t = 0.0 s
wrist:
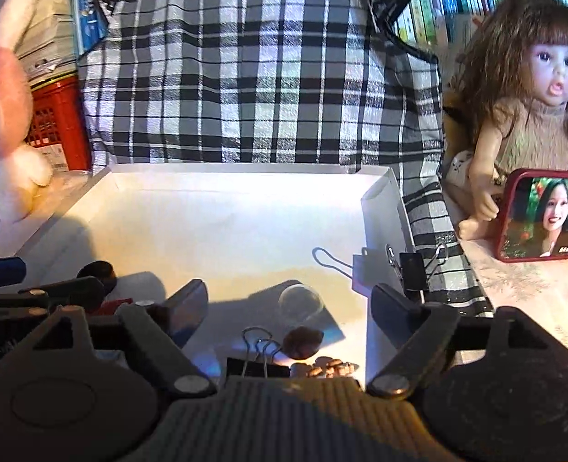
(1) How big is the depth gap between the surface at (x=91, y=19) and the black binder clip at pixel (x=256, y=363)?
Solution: About 0.137 m
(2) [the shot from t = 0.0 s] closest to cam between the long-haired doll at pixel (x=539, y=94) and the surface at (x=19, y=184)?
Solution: The long-haired doll at pixel (x=539, y=94)
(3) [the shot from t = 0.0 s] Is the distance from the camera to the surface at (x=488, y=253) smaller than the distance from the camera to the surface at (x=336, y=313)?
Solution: No
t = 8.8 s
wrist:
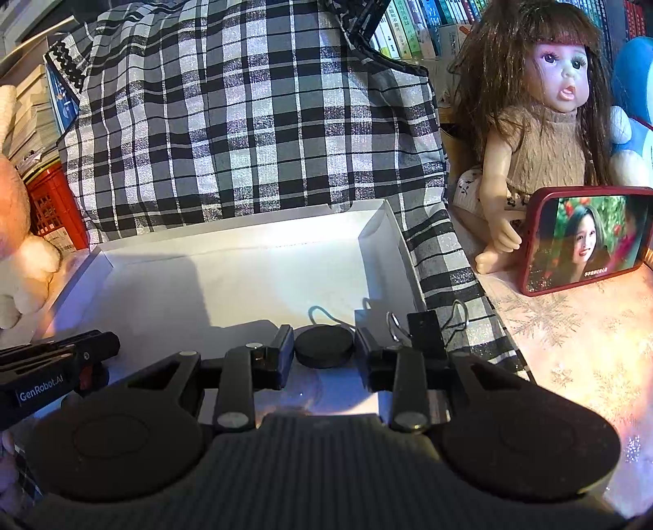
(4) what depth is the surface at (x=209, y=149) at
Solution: About 0.248 m
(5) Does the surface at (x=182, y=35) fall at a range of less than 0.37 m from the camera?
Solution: Yes
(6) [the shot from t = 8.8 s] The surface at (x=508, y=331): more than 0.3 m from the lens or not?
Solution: No
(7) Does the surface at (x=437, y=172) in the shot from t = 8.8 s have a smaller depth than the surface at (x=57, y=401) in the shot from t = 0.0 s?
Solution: No
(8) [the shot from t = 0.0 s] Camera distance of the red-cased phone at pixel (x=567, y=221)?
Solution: About 0.216 m
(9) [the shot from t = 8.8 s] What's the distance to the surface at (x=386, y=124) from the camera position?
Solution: About 0.242 m
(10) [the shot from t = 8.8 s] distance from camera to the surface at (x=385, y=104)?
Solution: About 0.234 m
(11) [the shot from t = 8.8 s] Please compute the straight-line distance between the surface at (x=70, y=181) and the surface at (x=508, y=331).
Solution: About 0.426 m
